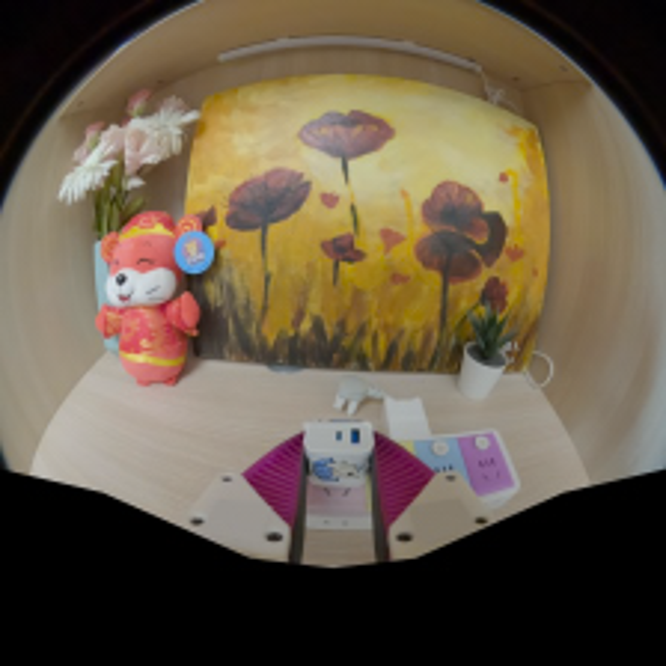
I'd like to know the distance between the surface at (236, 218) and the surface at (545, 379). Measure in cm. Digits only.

47.3

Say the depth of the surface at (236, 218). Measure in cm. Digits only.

27.4

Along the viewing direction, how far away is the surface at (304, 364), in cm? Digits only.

32.9

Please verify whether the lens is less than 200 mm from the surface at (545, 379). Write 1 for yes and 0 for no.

0

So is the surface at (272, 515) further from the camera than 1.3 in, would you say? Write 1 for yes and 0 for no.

1

